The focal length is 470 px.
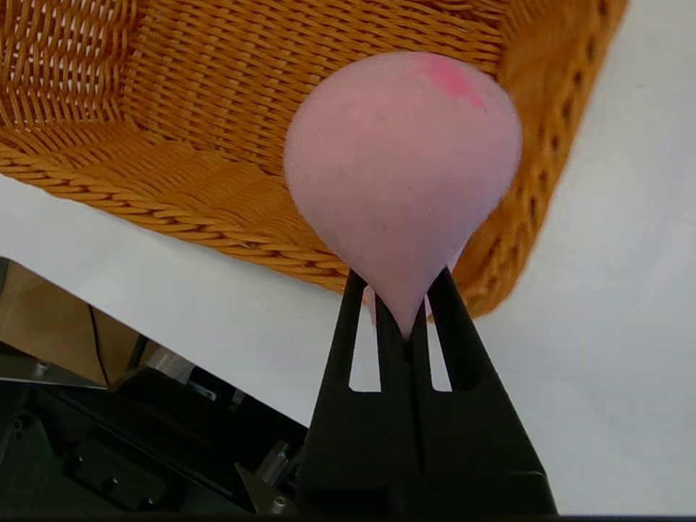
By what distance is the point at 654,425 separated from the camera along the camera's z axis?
28.6 cm

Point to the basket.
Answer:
(188, 138)

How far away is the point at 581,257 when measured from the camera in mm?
288

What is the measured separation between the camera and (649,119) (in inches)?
11.42

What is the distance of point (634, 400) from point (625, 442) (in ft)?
0.086

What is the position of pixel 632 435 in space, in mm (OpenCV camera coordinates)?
(174, 106, 285)

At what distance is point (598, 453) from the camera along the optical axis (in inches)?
11.16

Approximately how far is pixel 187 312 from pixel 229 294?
0.029m

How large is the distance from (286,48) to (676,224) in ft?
0.867

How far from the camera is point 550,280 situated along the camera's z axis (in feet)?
0.949

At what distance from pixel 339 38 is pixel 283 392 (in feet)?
0.738

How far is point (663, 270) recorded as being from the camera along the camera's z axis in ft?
0.947

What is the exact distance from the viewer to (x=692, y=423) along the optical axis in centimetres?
28.6

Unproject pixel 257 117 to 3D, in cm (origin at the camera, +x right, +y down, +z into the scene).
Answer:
(-5.9, -9.2, 29.9)

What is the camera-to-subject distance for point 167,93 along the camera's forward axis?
29.8 cm
